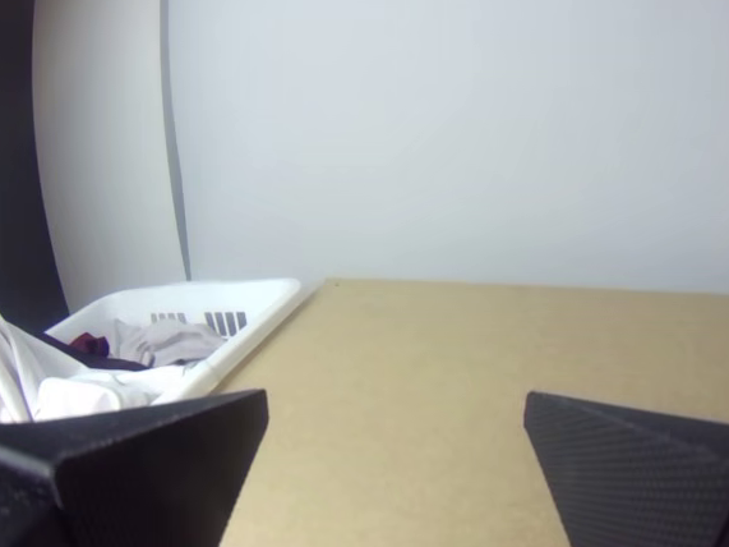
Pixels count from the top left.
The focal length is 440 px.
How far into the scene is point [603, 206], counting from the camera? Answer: 0.586 m
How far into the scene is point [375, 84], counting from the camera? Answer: 0.638 m
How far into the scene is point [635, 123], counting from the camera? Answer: 0.527 m
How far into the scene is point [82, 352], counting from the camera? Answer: 0.553 m
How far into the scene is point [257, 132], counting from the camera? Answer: 0.730 m
